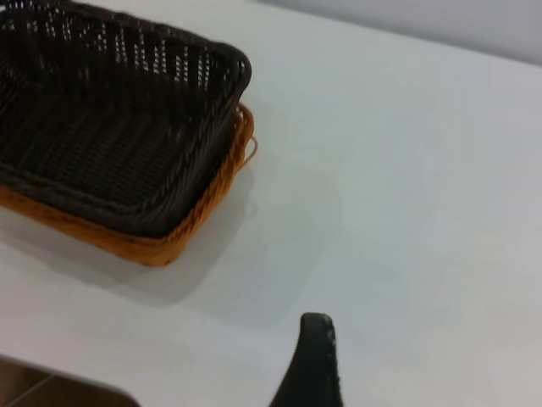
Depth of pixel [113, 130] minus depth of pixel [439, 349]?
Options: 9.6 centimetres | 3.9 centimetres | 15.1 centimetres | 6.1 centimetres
9.6 centimetres

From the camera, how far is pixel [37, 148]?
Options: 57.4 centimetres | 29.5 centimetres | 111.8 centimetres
57.4 centimetres

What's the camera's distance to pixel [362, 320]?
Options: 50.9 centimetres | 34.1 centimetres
50.9 centimetres

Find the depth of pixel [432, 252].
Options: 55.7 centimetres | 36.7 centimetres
55.7 centimetres

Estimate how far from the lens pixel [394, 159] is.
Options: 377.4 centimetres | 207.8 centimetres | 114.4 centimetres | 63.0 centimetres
63.0 centimetres

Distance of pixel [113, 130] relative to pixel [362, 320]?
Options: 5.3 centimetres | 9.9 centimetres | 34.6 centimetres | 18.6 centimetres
34.6 centimetres

